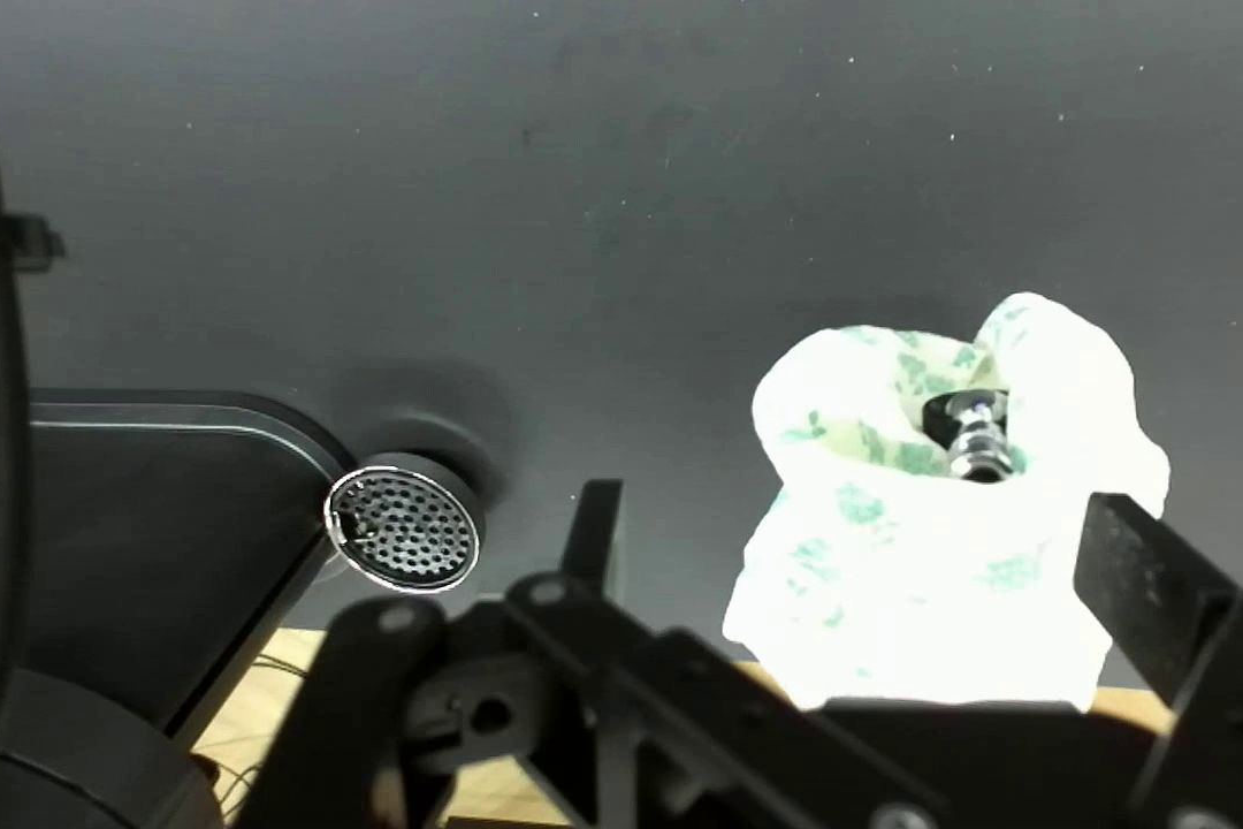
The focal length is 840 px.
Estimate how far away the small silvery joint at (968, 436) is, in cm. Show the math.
True size ≈ 2.1 cm
Endpoints: (931, 439), (1007, 434)
Size in pixels = √((1007 − 931)² + (439 − 434)²) = 76 px
Depth = focal length × true size ÷ size in pixels = 840 × 2.1 ÷ 76 = 23.2 cm
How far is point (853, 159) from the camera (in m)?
0.388
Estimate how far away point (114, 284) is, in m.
0.463
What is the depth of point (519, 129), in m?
0.396
